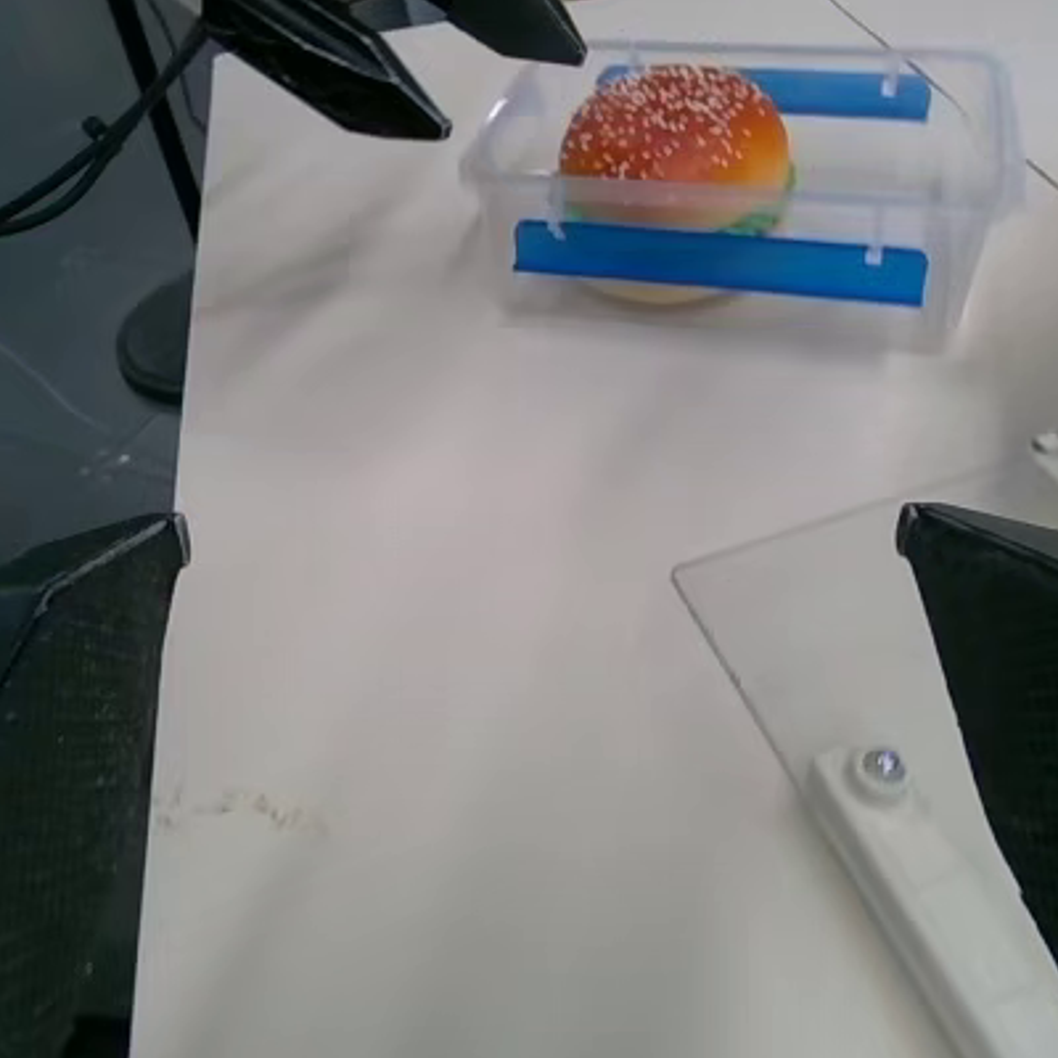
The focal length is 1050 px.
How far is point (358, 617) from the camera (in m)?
0.318
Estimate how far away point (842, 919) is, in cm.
23.6
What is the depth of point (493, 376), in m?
0.398
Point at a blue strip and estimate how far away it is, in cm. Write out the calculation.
Pixel: (704, 257)
Opposite edges: (518, 243), (924, 279)
Apparent size = √((924 − 518)² + (279 − 243)²) = 408 px
True size ≈ 14.2 cm
Distance from the camera = focal length × true size / apparent size = 1050 × 14.2 / 408 = 36.5 cm
